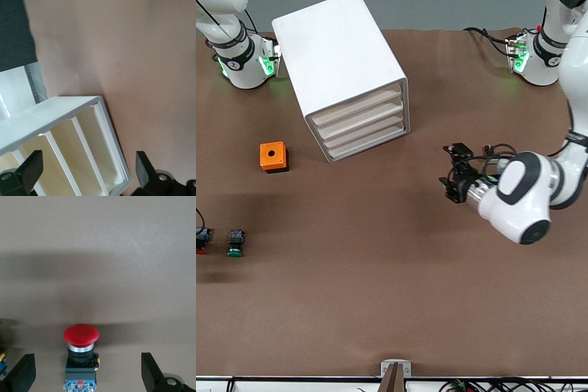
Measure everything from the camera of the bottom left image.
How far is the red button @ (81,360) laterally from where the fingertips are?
Left: 9 mm

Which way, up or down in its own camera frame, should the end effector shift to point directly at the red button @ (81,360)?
Down

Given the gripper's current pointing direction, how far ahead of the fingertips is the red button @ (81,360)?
26 mm

